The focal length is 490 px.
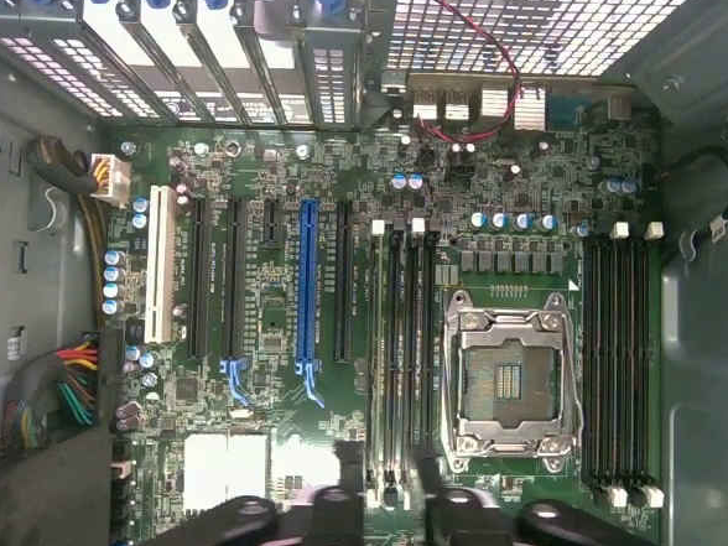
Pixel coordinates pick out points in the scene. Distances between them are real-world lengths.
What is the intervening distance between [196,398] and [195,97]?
0.162m

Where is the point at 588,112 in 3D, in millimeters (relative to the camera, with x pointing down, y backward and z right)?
(-94, -285, 132)

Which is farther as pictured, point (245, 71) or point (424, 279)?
point (424, 279)

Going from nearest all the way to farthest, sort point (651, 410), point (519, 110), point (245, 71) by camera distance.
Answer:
point (245, 71) < point (519, 110) < point (651, 410)

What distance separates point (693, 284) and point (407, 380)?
166mm

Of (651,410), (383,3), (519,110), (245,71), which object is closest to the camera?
(383,3)

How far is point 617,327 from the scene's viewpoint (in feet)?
0.924

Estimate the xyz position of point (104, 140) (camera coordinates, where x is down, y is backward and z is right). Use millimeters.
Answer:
(-77, -281, -150)

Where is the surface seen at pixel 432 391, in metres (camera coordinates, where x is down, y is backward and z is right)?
(0.068, -0.278, 0.039)

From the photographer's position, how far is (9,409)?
0.669 ft

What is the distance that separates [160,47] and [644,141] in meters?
0.269

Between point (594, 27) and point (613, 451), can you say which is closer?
point (594, 27)

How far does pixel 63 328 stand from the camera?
0.816ft

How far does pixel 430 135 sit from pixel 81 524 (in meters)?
0.268

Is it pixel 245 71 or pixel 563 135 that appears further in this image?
pixel 563 135

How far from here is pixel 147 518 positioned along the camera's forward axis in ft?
0.888

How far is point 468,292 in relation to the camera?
0.926 feet

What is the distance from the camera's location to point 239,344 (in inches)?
10.75

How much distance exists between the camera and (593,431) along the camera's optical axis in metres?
0.278

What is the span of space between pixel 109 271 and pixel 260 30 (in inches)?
6.38

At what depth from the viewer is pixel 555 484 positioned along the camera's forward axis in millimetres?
278

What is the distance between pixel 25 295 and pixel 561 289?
0.279m

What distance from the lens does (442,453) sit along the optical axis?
27.6 centimetres
